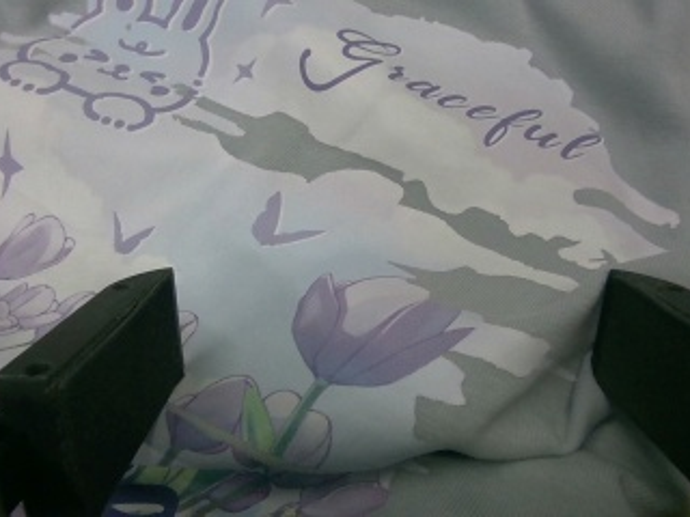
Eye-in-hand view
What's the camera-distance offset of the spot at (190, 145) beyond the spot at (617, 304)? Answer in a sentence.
Behind the spot at (617, 304), at a greater camera distance, sits the spot at (190, 145), by 4.0 cm.
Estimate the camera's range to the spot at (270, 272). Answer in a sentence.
The spot at (270, 272) appears at a camera distance of 9.7 cm.
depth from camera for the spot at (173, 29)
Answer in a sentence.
The spot at (173, 29) lies at roughly 16.0 cm from the camera.
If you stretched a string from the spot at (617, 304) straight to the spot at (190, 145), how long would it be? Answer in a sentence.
The 3D distance between the spot at (617, 304) and the spot at (190, 145) comes to 10.6 cm.
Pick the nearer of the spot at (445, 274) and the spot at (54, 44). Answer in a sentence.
Of the spot at (445, 274) and the spot at (54, 44), nearest the camera position is the spot at (445, 274).
